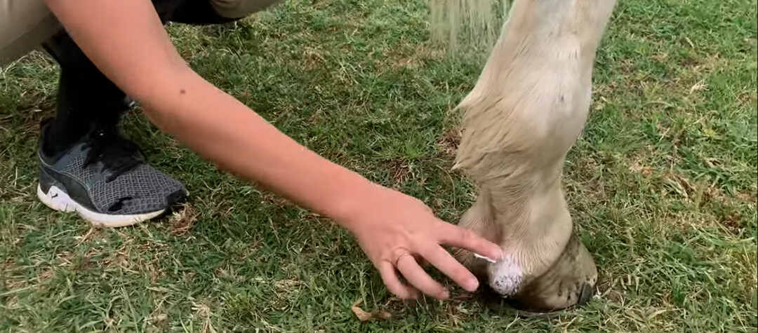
The camera is separated from the black sneaker by 6.2 feet.
The camera is separated from point 494,166 by 4.9 feet.
The camera is separated from point 410,25 by 7.9 feet.
The camera is separated from point 666,202 by 5.9 feet.
